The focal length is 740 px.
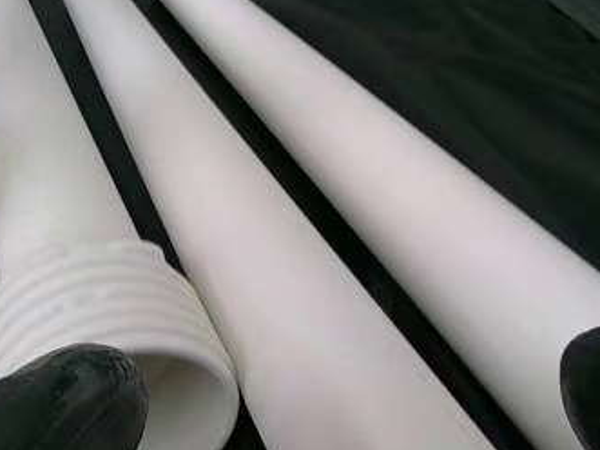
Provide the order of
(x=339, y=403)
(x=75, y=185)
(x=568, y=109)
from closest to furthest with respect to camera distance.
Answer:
(x=339, y=403), (x=75, y=185), (x=568, y=109)

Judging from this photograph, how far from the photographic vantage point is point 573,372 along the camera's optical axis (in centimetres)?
9.5

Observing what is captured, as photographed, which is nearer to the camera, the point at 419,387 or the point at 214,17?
the point at 419,387

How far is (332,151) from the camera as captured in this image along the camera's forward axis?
0.238m

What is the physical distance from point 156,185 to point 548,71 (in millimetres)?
182

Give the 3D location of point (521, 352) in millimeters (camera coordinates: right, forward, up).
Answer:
(51, 165, -29)

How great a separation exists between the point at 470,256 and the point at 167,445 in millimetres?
88

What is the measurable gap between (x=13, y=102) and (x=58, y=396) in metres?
0.192

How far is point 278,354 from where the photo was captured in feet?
0.531

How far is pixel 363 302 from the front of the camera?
177 mm

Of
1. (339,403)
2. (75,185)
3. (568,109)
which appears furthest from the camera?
(568,109)

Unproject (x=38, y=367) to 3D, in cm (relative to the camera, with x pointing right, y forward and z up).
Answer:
(-2.9, 8.0, -1.6)

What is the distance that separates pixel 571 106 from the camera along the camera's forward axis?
0.961 feet

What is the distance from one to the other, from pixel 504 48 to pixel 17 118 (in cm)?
21.4

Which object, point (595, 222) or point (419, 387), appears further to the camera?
point (595, 222)

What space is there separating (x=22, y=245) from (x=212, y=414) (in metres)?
0.061

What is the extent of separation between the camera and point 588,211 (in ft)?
0.765

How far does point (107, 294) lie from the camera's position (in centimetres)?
14.9

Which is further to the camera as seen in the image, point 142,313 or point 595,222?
point 595,222

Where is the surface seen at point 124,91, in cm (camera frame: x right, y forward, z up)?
(-6.6, 27.7, 4.9)

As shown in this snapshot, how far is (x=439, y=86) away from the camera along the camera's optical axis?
304 millimetres

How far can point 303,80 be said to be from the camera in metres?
0.266

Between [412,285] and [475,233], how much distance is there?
23 millimetres
